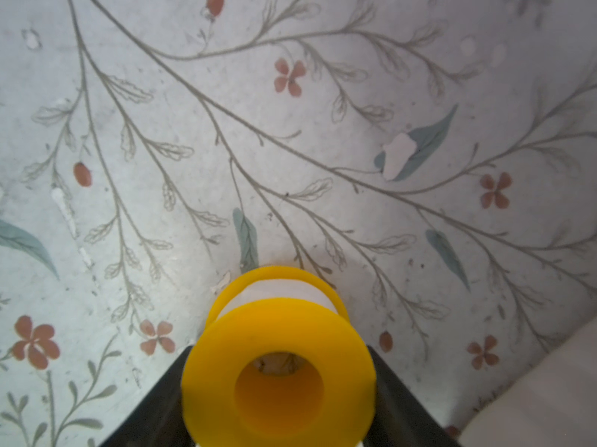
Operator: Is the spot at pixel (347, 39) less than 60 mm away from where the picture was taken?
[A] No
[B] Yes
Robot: A
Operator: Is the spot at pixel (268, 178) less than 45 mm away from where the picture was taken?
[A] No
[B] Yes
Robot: A
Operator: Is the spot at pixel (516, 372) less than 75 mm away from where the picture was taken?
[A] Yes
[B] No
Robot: B
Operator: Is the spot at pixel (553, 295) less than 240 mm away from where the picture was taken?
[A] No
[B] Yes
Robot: B
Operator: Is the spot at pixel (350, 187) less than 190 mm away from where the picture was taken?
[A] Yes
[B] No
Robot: A
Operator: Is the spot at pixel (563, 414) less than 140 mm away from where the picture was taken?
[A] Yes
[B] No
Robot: A
